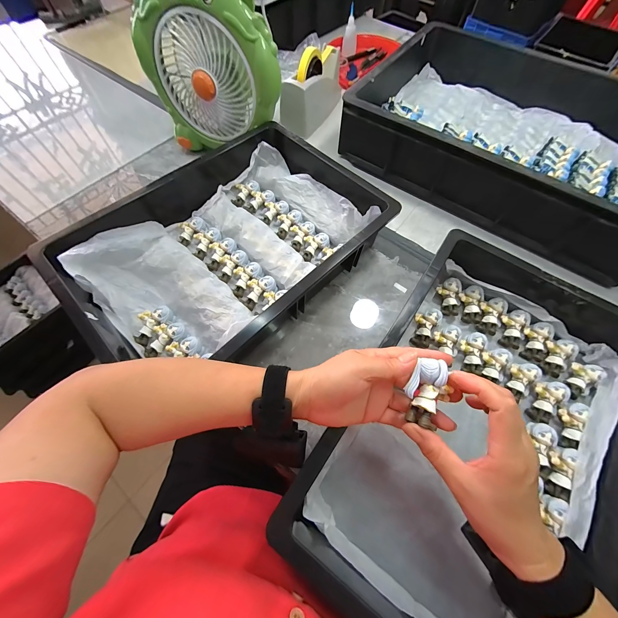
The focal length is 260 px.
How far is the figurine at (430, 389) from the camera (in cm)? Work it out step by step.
Edges: (442, 360), (414, 423)
Actual size ≈ 6.3 cm
Size in the image = √((442 − 414)² + (423 − 360)²) = 69 px
Depth = focal length × actual size ÷ size in the image = 260 × 6.3 ÷ 69 = 23.7 cm
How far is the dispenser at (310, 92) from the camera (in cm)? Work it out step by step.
Edges: (338, 50), (286, 128)
Actual size ≈ 21.4 cm
Size in the image = √((338 − 286)² + (128 − 50)²) = 94 px
Depth = focal length × actual size ÷ size in the image = 260 × 21.4 ÷ 94 = 59.2 cm
